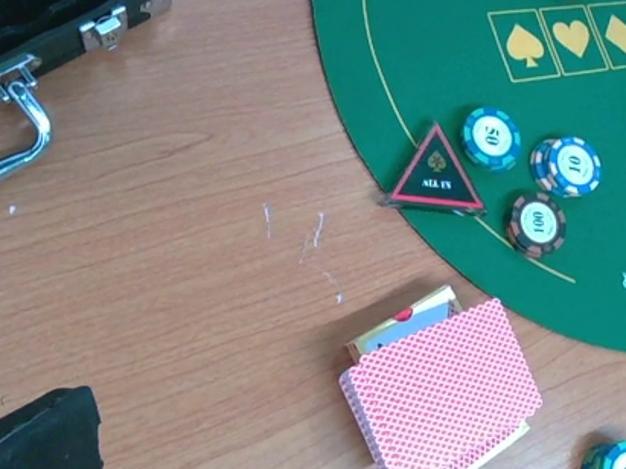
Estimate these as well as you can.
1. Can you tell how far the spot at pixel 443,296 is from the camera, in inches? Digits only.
13.0
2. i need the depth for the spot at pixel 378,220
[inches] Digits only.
14.0
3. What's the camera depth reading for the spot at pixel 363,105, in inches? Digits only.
14.6
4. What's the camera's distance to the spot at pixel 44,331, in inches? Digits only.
12.0
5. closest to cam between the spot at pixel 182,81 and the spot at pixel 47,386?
spot at pixel 47,386
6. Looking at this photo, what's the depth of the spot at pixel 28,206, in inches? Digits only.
12.5
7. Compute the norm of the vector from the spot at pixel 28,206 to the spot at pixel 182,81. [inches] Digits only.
4.2
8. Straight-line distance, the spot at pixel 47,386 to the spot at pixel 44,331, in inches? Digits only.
1.0
